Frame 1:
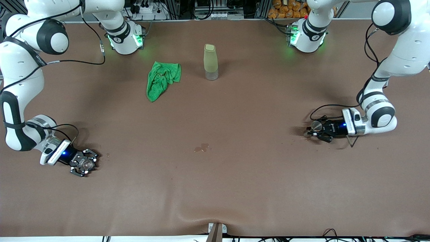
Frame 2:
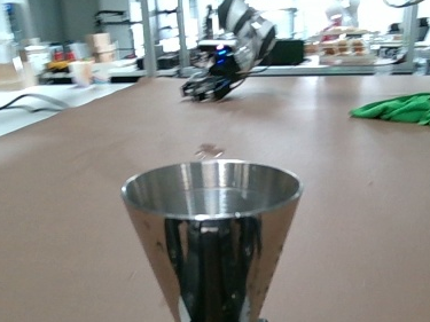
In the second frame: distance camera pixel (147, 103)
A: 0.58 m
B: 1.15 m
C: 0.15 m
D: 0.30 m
B
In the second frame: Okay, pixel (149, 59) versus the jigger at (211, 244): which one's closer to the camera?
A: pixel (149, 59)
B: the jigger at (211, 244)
B
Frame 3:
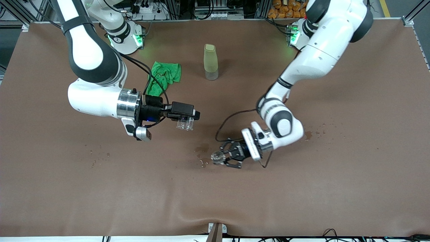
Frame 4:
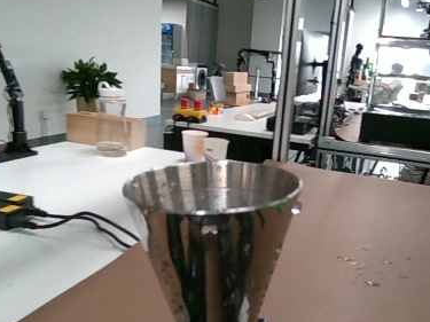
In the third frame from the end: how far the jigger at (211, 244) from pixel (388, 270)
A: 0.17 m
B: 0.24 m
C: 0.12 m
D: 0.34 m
B
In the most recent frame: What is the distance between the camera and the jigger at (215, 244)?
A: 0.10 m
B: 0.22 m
A
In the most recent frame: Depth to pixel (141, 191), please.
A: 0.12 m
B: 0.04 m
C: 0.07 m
A
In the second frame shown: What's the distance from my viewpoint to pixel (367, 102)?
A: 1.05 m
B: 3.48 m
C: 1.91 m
A
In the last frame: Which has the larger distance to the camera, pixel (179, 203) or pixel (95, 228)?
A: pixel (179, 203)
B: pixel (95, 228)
B
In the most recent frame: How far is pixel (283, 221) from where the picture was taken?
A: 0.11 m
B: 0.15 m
A
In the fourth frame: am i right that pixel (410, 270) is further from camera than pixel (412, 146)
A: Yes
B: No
B
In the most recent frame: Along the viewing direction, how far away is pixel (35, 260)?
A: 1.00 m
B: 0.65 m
B
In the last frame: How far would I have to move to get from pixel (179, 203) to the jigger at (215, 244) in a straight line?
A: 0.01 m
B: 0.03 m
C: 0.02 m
B
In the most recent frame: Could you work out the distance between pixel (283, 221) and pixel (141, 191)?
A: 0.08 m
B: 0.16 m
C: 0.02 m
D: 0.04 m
D
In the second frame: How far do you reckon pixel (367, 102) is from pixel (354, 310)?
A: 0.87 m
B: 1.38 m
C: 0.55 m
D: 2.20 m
A
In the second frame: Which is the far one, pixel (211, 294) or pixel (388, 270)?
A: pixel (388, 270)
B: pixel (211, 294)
A
